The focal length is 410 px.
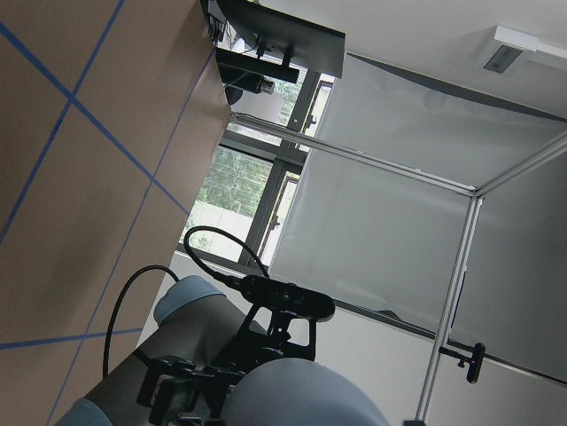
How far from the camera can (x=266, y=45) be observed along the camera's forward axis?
1.175m

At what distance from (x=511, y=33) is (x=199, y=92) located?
6.474 ft

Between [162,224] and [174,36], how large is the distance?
1.708 feet

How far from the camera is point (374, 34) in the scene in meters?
2.642

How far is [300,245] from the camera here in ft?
8.603

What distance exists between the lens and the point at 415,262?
261.4 cm

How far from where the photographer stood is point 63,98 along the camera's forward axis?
2.012 ft

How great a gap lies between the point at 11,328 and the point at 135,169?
390mm

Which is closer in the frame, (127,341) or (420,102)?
(127,341)

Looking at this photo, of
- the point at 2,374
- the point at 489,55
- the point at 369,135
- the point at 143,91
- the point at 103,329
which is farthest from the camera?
the point at 369,135

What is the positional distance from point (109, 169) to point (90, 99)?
0.165 m

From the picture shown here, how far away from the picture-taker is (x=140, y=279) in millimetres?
1159

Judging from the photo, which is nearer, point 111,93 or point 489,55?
point 111,93

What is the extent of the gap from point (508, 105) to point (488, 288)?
1.305 meters

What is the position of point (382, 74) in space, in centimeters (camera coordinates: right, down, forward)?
(69.9, -98.8, 291.0)

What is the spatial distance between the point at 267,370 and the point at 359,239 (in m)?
2.496

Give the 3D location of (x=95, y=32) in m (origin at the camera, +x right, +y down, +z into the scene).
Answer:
(-0.292, -0.282, 0.635)

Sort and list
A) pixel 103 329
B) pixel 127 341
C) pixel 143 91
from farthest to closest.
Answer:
1. pixel 127 341
2. pixel 103 329
3. pixel 143 91

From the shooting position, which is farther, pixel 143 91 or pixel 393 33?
pixel 393 33

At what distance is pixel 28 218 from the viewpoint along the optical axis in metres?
0.625

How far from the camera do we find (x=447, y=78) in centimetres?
285.0

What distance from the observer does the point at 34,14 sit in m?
0.512

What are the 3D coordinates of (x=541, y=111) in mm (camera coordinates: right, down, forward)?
(1815, -726, 2881)
